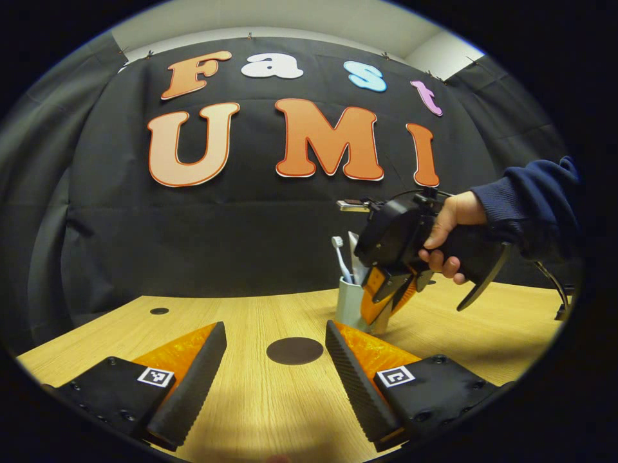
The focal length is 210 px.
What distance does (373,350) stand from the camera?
4.12 inches

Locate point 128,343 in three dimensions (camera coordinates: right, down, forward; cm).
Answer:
(-34.4, 25.7, 22.5)

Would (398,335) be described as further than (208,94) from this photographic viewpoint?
No

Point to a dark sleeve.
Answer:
(528, 206)

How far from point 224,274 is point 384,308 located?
502 millimetres

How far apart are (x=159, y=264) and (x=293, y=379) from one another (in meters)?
0.578

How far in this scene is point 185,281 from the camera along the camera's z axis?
56.9 cm

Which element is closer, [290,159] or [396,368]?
[396,368]

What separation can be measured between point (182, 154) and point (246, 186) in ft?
0.804

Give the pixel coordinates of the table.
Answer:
[252,411]

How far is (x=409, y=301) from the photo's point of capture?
51.4 centimetres

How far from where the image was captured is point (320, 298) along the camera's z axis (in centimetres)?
61.5

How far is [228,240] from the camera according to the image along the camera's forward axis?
1.936ft

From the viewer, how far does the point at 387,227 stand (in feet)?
0.709

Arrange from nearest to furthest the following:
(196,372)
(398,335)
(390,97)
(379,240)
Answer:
(196,372) → (379,240) → (398,335) → (390,97)

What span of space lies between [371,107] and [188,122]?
2.214 feet

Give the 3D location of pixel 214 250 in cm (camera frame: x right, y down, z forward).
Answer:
(-29.1, 6.6, 58.2)

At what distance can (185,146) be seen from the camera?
50.6 cm

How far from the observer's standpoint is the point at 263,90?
1.777 feet
